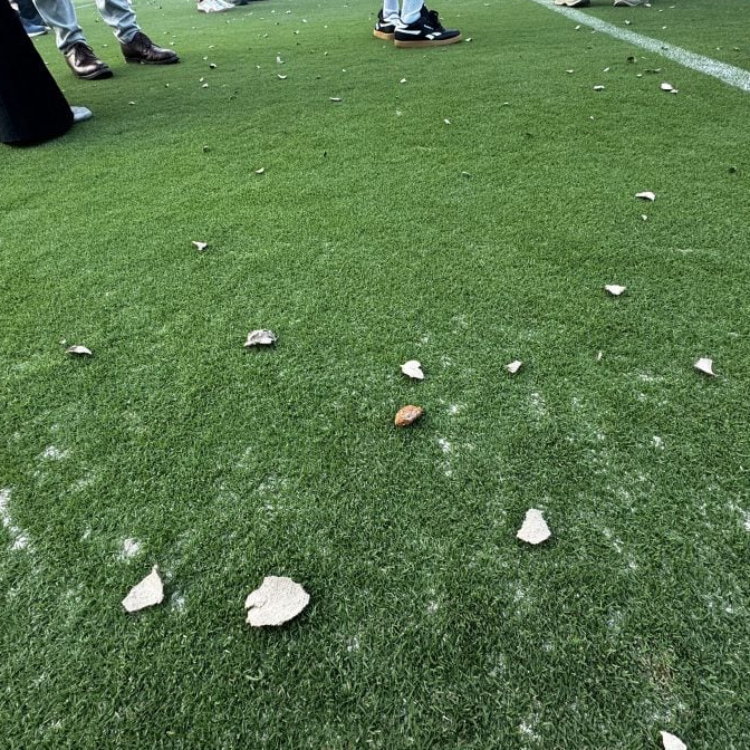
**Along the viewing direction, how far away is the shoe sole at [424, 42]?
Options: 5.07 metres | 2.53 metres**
2.53 metres

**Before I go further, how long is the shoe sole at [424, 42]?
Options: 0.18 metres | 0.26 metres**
0.26 metres

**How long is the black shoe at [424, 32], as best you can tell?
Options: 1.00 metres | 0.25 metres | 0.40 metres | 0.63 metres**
0.25 metres

